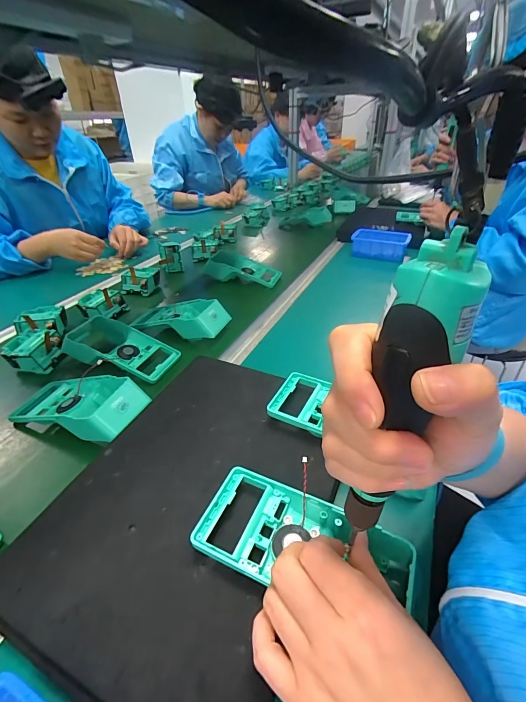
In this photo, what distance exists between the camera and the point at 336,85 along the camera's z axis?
5.131ft

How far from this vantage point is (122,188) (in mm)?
1113

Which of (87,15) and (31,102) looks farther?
(31,102)

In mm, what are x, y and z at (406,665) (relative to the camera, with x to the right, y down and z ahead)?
(71, 156, 166)

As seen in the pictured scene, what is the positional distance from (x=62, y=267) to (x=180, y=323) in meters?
0.54

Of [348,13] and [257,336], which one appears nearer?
[257,336]

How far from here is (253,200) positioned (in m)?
1.44

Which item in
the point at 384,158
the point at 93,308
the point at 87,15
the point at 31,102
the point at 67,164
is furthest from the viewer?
the point at 384,158

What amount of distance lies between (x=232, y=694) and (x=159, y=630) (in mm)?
64

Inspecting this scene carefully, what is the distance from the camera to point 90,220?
1059 millimetres

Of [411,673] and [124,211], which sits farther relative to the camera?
[124,211]

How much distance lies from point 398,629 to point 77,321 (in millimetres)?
716

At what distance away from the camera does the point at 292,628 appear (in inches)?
7.55

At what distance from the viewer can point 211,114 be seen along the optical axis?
1.32m

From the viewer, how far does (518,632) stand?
0.18 m

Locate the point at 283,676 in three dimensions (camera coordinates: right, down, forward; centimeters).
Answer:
(1.1, 17.9, 18.4)

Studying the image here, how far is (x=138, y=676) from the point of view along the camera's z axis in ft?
0.74

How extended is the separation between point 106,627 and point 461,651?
0.781 ft

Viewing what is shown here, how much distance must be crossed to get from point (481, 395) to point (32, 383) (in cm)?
60.5

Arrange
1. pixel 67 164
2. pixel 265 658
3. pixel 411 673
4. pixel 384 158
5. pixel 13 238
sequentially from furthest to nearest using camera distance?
pixel 384 158 > pixel 67 164 > pixel 13 238 > pixel 265 658 > pixel 411 673

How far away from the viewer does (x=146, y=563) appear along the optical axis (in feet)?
0.95

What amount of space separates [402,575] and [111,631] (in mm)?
238

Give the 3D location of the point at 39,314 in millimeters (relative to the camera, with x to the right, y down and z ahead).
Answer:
(-417, -67, 626)
